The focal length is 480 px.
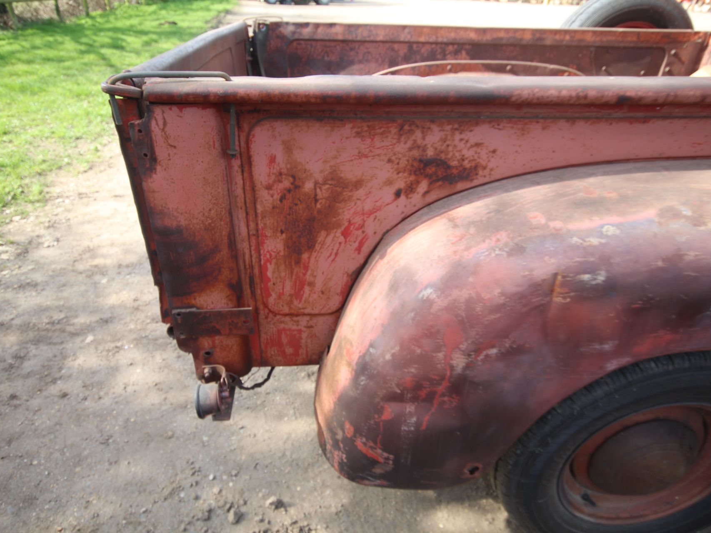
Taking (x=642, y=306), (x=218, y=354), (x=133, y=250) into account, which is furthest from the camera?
(x=133, y=250)

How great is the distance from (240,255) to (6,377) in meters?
1.76

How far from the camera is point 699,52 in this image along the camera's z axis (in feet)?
9.25

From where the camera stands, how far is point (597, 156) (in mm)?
1286

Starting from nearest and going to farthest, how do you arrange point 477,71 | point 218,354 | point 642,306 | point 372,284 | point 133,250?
point 642,306 < point 372,284 < point 218,354 < point 477,71 < point 133,250

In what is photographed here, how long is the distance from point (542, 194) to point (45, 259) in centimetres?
324

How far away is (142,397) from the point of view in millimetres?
2225

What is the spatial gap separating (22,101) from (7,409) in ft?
16.7

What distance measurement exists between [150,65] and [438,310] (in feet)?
3.51

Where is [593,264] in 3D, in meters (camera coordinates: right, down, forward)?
(0.52, 0.00, 1.06)

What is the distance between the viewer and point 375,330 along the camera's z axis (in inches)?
46.7

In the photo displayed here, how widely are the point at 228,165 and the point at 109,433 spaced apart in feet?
4.79

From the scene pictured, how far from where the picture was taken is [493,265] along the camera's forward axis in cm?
110

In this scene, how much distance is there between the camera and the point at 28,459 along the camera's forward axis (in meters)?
1.92

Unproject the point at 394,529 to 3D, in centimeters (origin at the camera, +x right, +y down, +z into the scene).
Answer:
(14, 93, 170)

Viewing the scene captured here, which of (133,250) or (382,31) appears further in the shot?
(133,250)

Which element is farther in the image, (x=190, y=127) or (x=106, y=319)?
(x=106, y=319)

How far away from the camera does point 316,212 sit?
1.29 meters

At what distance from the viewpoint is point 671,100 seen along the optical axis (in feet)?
3.75

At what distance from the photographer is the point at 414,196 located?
130 centimetres

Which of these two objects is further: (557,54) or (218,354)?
(557,54)

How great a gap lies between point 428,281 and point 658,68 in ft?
8.82

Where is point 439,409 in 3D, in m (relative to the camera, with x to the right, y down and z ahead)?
(0.20, 0.34, 1.15)
